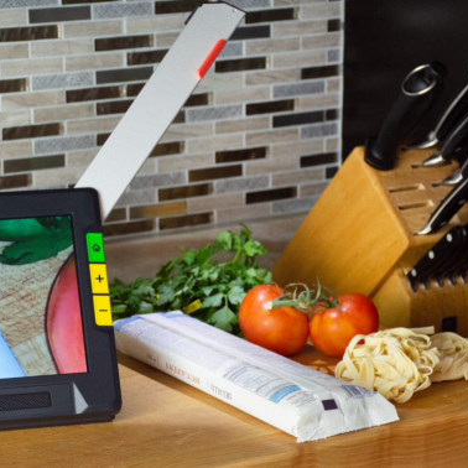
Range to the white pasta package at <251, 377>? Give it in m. 1.18m
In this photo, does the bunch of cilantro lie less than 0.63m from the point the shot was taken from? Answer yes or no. No
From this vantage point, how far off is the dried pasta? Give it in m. 1.21m
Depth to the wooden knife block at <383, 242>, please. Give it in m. 1.43m
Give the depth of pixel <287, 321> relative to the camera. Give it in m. 1.31m
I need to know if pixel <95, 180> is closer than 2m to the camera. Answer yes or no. Yes
